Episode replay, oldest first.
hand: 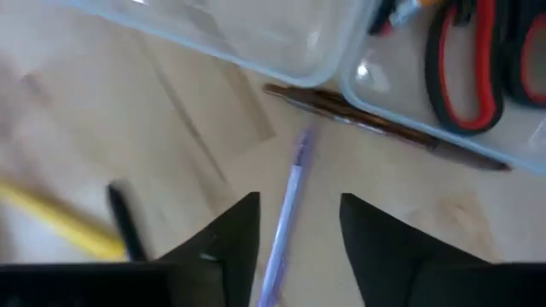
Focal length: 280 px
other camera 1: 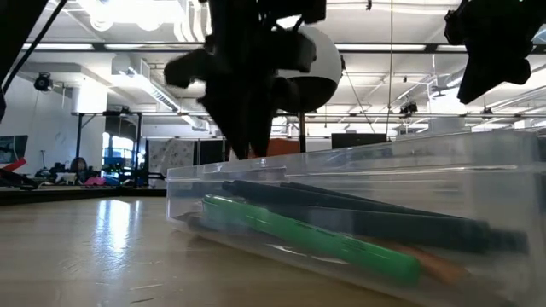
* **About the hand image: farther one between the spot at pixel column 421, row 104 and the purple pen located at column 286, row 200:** purple pen located at column 286, row 200
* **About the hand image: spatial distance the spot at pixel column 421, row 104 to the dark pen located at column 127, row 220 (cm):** 20.5
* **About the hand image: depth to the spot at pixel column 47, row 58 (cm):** 17.6
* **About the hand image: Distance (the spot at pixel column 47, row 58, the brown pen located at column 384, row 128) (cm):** 21.6
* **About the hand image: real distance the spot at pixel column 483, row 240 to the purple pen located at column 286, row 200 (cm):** 12.5
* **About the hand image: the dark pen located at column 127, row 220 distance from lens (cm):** 19.3
